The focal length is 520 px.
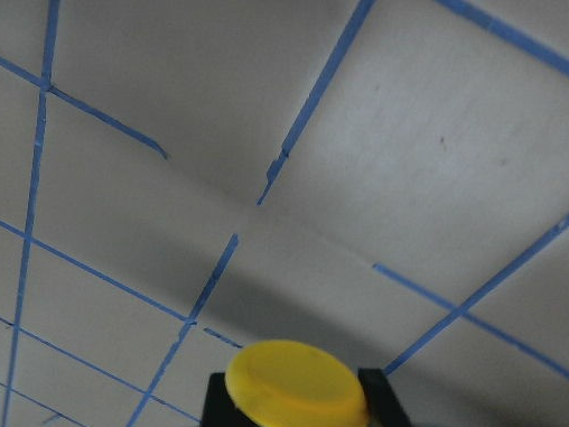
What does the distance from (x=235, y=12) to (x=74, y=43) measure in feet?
0.534

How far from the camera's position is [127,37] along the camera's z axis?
1.483 feet

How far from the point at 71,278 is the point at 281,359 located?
2.042 ft

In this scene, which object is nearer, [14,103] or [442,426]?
[14,103]

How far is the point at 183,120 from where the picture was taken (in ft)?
1.612

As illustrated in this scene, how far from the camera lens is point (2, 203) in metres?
0.639

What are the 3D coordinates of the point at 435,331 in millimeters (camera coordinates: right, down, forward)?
(165, 129, 579)

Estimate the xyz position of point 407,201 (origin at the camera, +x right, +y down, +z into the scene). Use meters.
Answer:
(0.112, -0.011, 0.485)

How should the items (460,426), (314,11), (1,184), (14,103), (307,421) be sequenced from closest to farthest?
(307,421)
(314,11)
(14,103)
(1,184)
(460,426)

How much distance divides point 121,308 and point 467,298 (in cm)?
45.0

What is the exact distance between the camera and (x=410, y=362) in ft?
2.040

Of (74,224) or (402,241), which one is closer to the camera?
(402,241)

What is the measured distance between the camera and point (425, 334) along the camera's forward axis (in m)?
0.588

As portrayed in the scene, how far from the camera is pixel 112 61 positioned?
0.471 meters

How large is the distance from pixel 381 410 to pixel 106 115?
1.487 ft

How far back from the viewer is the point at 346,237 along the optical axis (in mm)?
529

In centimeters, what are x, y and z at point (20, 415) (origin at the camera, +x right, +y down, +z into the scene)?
(-54.9, 42.1, 105.5)

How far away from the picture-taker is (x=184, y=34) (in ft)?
1.434

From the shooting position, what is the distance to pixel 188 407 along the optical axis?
0.834 metres

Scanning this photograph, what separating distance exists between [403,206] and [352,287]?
0.408 ft

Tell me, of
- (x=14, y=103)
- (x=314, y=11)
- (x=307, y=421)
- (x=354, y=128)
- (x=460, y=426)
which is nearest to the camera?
(x=307, y=421)

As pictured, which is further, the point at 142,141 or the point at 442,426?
the point at 442,426

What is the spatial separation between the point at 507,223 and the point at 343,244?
0.504 ft
